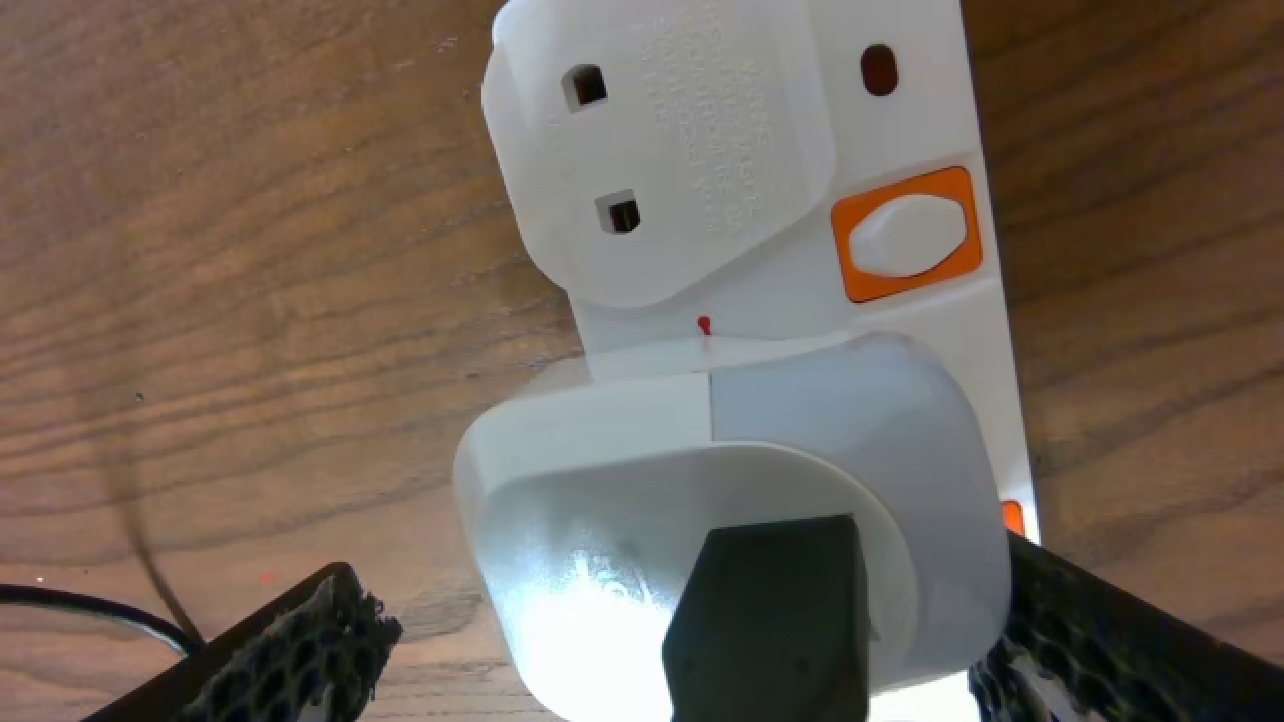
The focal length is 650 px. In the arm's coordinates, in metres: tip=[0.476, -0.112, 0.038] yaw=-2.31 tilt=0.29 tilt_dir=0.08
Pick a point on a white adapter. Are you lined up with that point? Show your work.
White adapter: pixel (737, 137)
Going straight down, the gripper lands at: (634, 596)
Error right in the image: about 0.011 m
Error up in the image: about 0.065 m
Image right, in the arm's axes = (cos(yaw), sin(yaw)) = (cos(-2.31), sin(-2.31)) = (-0.674, -0.739)
Image up, in the arm's axes = (-sin(yaw), cos(yaw)) = (0.739, -0.674)
Move = error right * image right + error up * image up = 0.011 * (-0.674, -0.739) + 0.065 * (0.739, -0.674) = (0.041, -0.052) m
New position = tip + move = (0.476, -0.112) + (0.041, -0.052) = (0.517, -0.164) m
Length of the move = sqrt(0.041^2 + (-0.052)^2) = 0.066 m
Lined up (within 0.02 m)? 0.066 >= 0.02, so no
